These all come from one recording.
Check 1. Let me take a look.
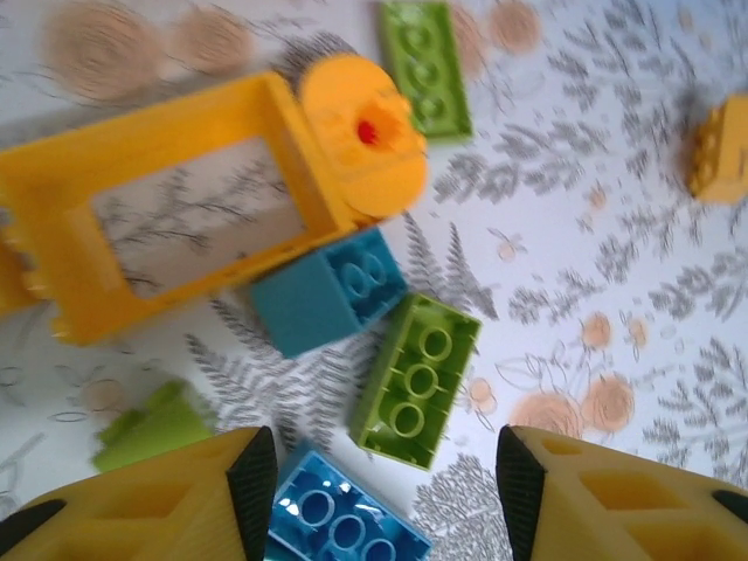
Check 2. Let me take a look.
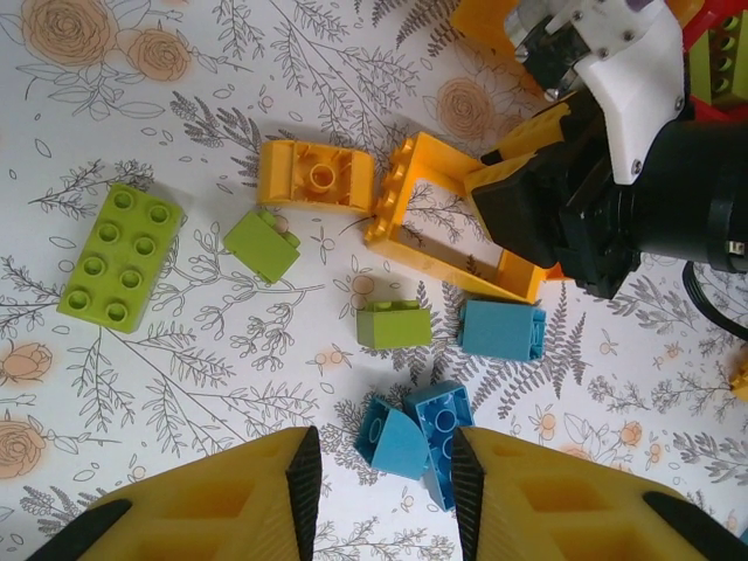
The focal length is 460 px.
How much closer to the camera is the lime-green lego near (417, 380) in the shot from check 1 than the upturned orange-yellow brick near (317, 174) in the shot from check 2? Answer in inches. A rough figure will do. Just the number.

2

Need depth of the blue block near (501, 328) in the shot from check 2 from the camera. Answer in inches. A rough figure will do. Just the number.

10

